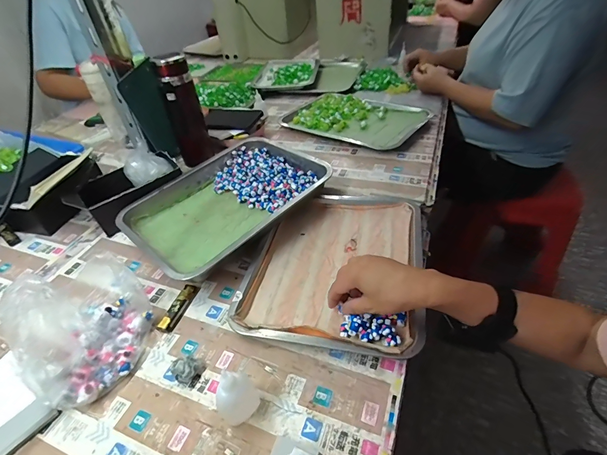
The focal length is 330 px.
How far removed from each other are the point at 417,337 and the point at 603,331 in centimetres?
17.7

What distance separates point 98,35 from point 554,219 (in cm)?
113.5

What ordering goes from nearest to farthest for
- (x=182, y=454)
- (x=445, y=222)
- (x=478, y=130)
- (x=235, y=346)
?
(x=182, y=454) → (x=235, y=346) → (x=478, y=130) → (x=445, y=222)

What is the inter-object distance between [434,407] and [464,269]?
670 millimetres

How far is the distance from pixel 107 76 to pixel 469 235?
131.3 centimetres

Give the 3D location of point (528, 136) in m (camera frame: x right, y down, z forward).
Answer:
(0.522, -0.212, 0.769)

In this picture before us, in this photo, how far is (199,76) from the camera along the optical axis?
3.990 ft

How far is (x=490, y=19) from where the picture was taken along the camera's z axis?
0.726 meters

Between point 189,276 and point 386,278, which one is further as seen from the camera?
point 189,276

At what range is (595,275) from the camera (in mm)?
1180

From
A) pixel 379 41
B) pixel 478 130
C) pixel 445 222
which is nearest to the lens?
pixel 478 130

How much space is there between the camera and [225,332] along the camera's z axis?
1.498 feet

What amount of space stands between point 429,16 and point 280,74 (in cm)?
62.6

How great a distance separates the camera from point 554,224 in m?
0.906

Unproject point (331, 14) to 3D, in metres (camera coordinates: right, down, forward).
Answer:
(0.091, -0.696, 1.084)

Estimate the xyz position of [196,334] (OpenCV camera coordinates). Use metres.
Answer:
(-0.148, 0.148, 0.458)

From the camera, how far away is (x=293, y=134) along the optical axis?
81.8cm

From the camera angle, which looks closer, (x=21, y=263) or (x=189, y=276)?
(x=189, y=276)

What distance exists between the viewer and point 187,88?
65.8cm

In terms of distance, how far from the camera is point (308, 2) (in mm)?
1197

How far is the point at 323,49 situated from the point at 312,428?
4.075ft

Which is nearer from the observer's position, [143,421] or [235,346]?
[143,421]

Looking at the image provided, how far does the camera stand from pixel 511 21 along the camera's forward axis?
0.696 metres
